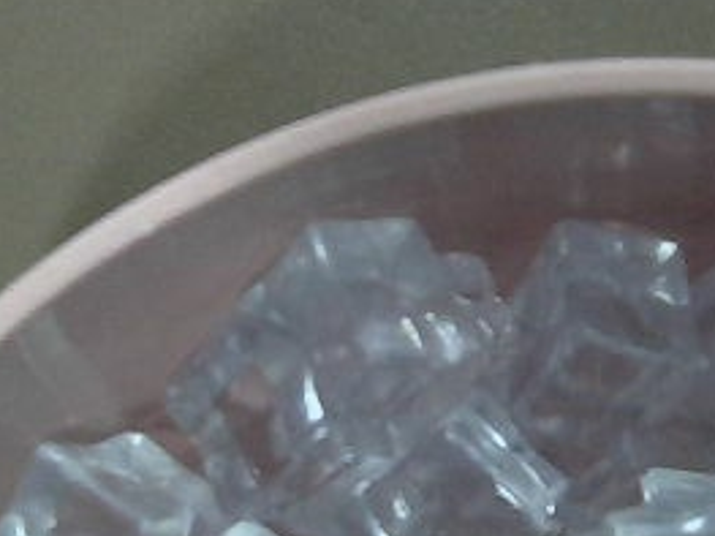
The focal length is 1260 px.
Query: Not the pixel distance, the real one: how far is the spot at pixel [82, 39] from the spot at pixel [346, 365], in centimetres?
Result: 9.2 centimetres
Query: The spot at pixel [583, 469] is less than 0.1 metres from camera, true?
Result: No
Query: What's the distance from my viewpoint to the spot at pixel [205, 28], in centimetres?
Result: 22.0 centimetres
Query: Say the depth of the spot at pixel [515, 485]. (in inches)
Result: 6.6 inches
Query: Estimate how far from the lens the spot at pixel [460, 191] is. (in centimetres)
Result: 15.2 centimetres
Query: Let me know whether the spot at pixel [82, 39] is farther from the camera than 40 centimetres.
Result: No
